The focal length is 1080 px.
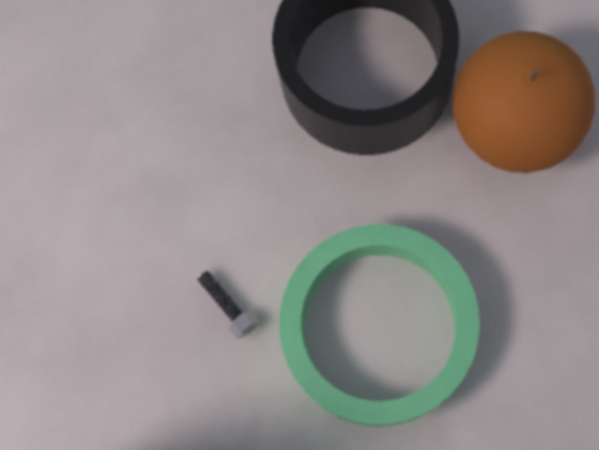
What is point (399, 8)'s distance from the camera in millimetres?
574

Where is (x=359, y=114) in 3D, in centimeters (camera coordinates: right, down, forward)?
(2.9, -5.4, 52.1)

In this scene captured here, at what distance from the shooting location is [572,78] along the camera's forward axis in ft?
1.653

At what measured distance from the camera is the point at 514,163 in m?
0.518

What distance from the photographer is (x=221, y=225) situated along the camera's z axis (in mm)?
563

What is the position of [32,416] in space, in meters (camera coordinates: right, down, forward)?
(-0.132, 0.095, 0.547)

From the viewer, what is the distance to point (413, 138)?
558 millimetres

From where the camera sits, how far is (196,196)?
56.8 cm

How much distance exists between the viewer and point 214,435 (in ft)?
1.765

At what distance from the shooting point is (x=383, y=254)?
0.552m
